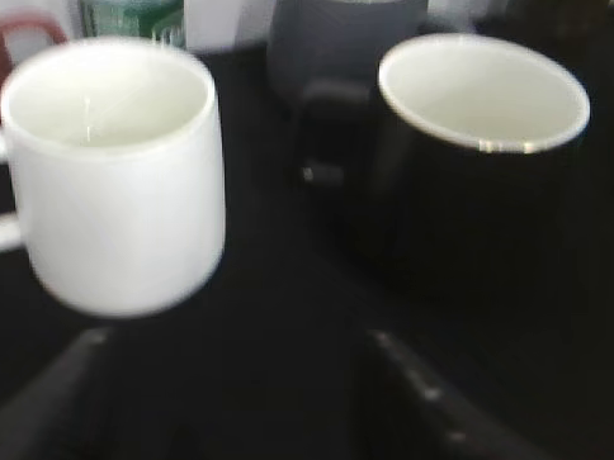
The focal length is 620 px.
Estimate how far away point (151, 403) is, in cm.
22.9
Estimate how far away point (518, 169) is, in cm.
23.4
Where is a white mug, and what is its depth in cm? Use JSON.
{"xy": [147, 208], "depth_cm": 22.3}
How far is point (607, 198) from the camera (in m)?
0.32
